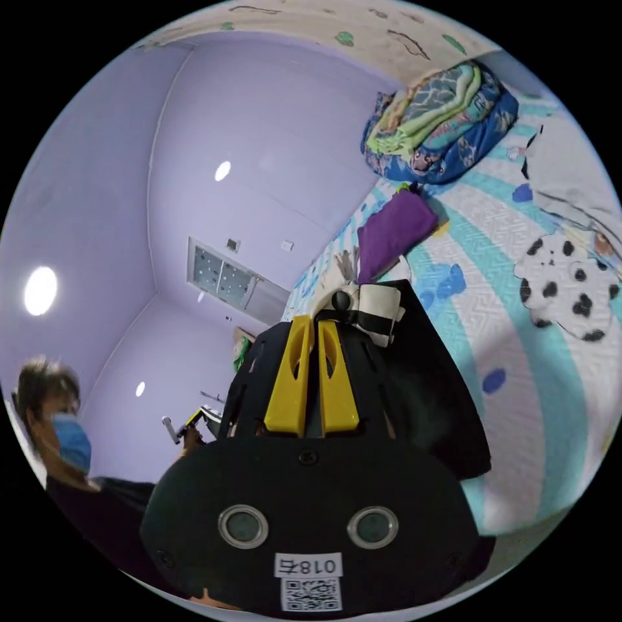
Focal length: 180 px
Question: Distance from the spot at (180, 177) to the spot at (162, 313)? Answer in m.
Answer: 2.19 meters

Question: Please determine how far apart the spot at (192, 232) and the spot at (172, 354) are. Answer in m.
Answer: 1.78 meters

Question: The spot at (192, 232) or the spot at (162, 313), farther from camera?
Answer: The spot at (162, 313)

